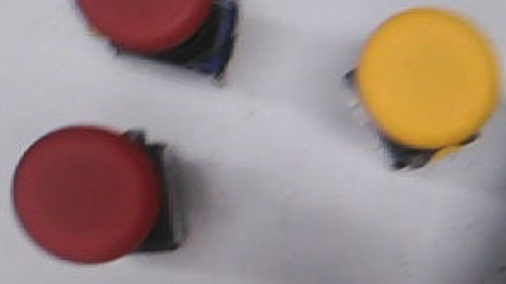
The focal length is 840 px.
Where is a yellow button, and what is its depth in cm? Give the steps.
Position in the image: (427, 69)
Edge pixels: (378, 27), (479, 128)
Apparent size = √((479 − 378)² + (128 − 27)²) = 143 px
Actual size ≈ 3.8 cm
Distance = focal length × actual size ÷ apparent size = 840 × 3.8 ÷ 143 = 22.3 cm
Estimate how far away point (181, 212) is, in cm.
29.7
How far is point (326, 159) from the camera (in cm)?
29.9
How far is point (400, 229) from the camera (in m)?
0.298
